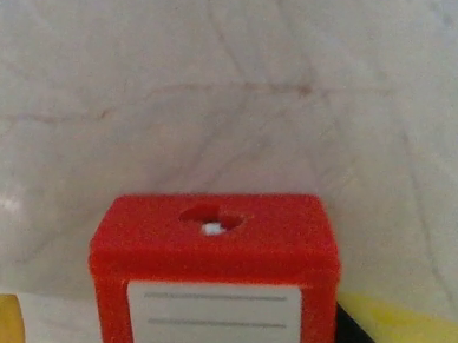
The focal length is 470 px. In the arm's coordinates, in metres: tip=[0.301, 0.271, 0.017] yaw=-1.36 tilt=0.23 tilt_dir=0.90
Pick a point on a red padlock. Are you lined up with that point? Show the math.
Red padlock: pixel (216, 287)
Going straight down, the gripper lands at: (169, 318)
Offset right in the image: about 0.010 m
Offset up in the image: about 0.018 m
Image right, in the arm's axes = (cos(yaw), sin(yaw)) = (cos(-1.36), sin(-1.36)) = (0.209, -0.978)
Image up, in the arm's axes = (-sin(yaw), cos(yaw)) = (0.978, 0.209)
Move = offset right * image right + offset up * image up = 0.010 * (0.209, -0.978) + 0.018 * (0.978, 0.209) = (0.020, -0.006) m
New position = tip + move = (0.301, 0.271) + (0.020, -0.006) = (0.321, 0.265) m
Length of the move = sqrt(0.020^2 + (-0.006)^2) = 0.021 m
Lined up (within 0.02 m)? 0.021 >= 0.02, so no
